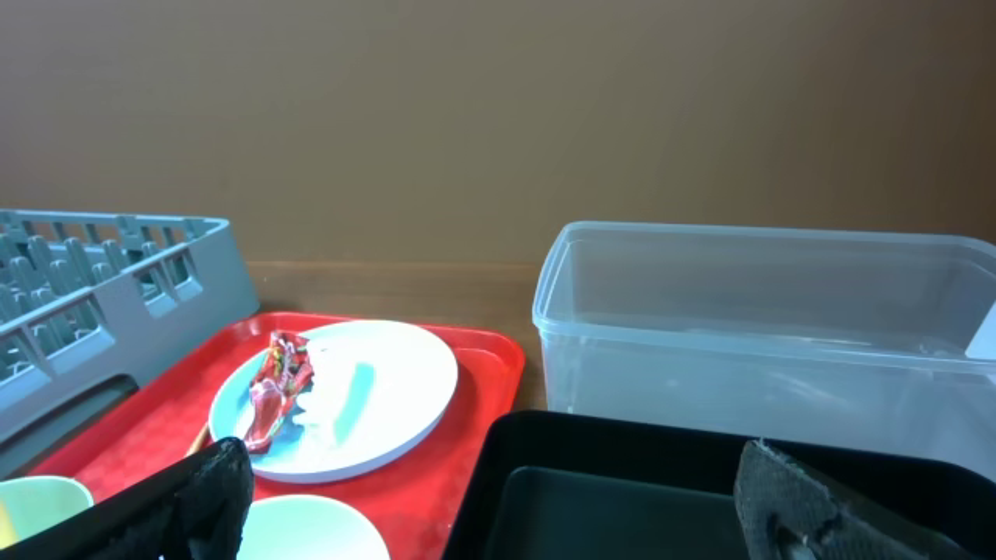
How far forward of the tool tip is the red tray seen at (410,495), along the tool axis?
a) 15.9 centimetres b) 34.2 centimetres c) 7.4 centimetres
a)
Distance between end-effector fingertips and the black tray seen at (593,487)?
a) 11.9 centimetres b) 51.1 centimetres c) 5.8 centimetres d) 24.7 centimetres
d)
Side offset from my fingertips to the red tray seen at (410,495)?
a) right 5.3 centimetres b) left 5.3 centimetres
b)
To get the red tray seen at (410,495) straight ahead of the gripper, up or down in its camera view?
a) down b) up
a)
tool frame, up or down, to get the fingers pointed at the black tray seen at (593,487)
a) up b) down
b)
